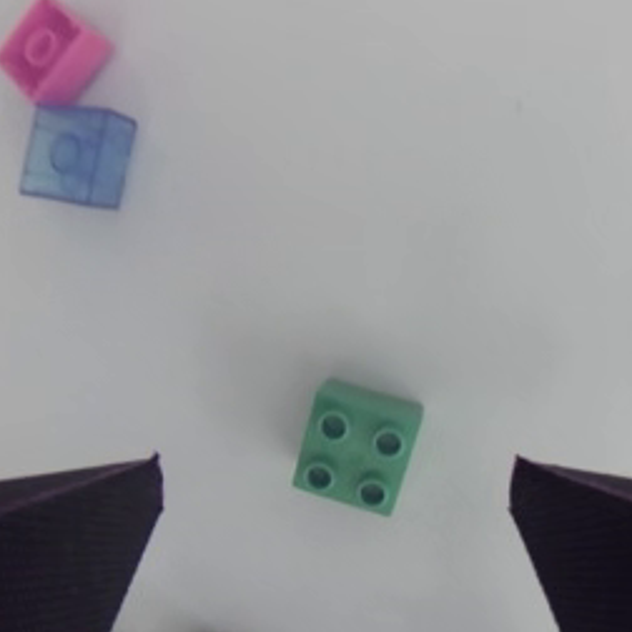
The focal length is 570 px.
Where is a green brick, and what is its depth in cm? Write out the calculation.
Location: (352, 460)
Edge pixels: (307, 432), (408, 461)
Apparent size = √((408 - 307)² + (461 - 432)²) = 105 px
Real size ≈ 3.0 cm
Depth = focal length × real size / apparent size = 570 × 3.0 / 105 = 16.3 cm
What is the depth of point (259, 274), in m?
0.180
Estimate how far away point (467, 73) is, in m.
0.161
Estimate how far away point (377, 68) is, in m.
0.165
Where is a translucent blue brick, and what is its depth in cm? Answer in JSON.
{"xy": [79, 154], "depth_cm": 16.2}
